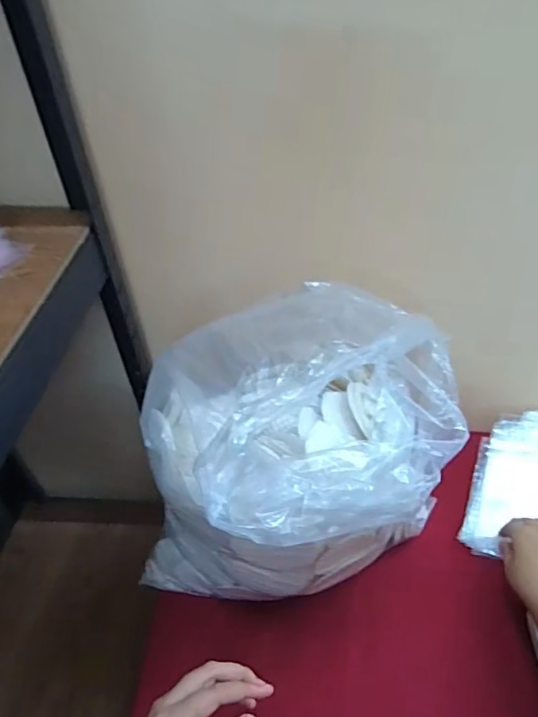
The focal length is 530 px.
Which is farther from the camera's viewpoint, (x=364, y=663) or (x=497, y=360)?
(x=497, y=360)

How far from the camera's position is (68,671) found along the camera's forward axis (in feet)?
2.218

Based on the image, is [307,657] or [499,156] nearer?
[307,657]

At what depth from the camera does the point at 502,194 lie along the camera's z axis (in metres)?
0.799

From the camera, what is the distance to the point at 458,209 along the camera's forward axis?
2.735 feet

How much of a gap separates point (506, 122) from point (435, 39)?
13.6 centimetres

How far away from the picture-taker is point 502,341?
0.800m

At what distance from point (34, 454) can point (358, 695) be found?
711mm

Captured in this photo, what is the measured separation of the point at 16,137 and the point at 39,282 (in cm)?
28.0

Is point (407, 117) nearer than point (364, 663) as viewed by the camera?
No

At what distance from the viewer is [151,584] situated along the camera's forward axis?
0.580m

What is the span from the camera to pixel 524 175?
781mm

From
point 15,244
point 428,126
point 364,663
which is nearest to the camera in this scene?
point 364,663

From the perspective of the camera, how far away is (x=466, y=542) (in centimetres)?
59.8

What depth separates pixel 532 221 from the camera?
0.779 metres

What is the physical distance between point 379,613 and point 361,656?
52 mm

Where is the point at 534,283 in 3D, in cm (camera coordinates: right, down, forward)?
(38.0, -9.3, 77.9)

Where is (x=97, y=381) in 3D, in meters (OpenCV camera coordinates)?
(-0.297, 0.059, 0.993)

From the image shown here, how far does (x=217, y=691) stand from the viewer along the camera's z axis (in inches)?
13.05

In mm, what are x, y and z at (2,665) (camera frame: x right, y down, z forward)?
(-370, 429, 686)

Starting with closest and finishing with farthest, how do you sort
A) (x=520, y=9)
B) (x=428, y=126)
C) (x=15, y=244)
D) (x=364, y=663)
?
(x=364, y=663) < (x=15, y=244) < (x=520, y=9) < (x=428, y=126)

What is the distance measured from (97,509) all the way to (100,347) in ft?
0.968

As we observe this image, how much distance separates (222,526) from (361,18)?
2.390ft
